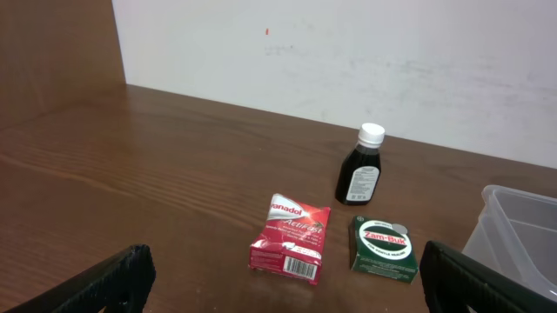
[INFO] the container at (511, 244) along-axis offset from the gripper tips: 95 mm
[INFO] sideways offset of the red Panadol packet from fingertips: Right by 7 mm
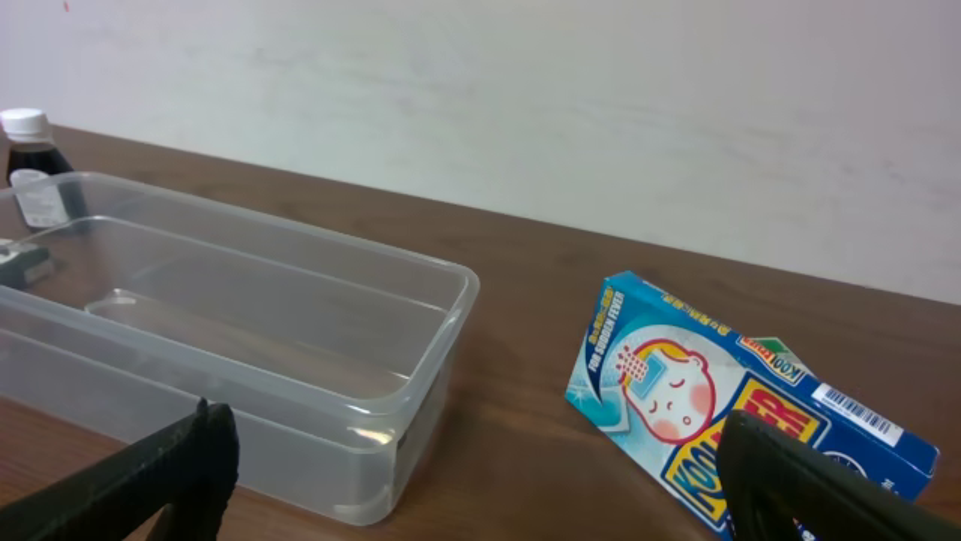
[INFO] the bottle along-axis offset from the gripper tips: 242 mm
[INFO] sideways offset of the bottle from fingertips: Left by 290 mm
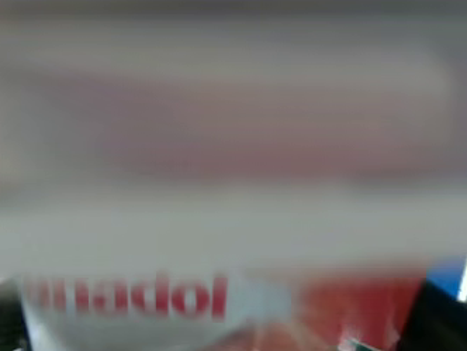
[INFO] sideways offset of the red Panadol packet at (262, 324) from fingertips: Right by 10 mm
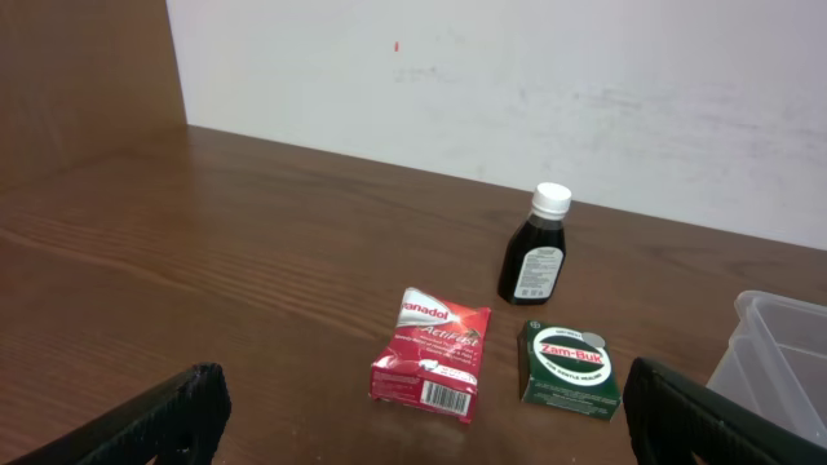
[INFO] sideways offset of the container at (770, 372) from fingertips: Right by 177 mm
